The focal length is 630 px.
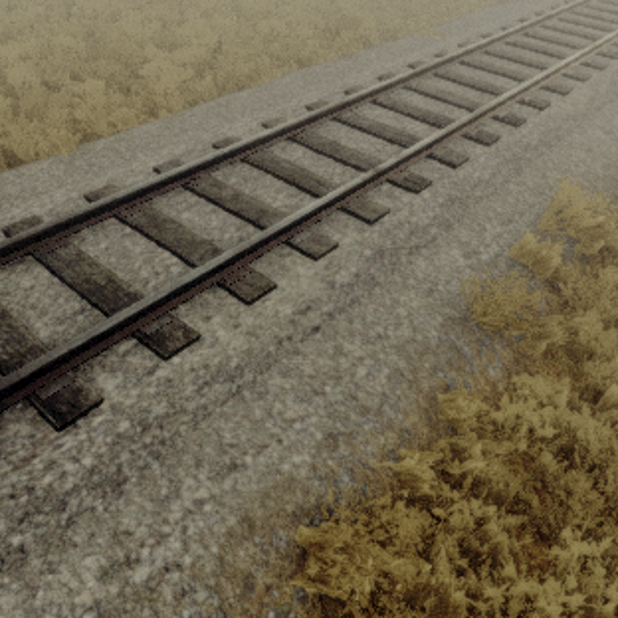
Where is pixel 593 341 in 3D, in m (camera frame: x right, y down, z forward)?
(2.74, 0.27, 6.84)

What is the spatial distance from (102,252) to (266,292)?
5.63 feet

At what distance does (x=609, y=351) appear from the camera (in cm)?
680

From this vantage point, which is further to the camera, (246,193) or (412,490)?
(246,193)

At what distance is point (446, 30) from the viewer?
14429mm

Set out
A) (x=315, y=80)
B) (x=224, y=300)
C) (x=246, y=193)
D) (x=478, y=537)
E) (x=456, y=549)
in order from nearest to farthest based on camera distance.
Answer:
1. (x=456, y=549)
2. (x=478, y=537)
3. (x=224, y=300)
4. (x=246, y=193)
5. (x=315, y=80)

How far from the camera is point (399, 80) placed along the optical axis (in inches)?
412

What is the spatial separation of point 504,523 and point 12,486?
3.56m

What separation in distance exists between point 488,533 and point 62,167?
19.9 feet

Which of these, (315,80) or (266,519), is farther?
(315,80)

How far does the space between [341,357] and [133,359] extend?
1.82 meters

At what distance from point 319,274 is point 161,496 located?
9.21 feet

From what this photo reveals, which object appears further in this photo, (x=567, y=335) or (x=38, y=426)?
(x=567, y=335)

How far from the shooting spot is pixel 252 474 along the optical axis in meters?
4.71

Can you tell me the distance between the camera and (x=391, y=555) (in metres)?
4.35

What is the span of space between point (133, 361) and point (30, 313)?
3.57 ft

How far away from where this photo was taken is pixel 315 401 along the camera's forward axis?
5331 millimetres

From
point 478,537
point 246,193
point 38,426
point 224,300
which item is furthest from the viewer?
point 246,193

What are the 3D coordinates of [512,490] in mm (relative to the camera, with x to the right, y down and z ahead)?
(1483, 1337, 5275)

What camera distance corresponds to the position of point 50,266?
226 inches

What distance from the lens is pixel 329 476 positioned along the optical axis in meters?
4.92

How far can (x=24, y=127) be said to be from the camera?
859cm

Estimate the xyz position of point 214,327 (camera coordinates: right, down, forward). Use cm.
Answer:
(-86, 15, 557)
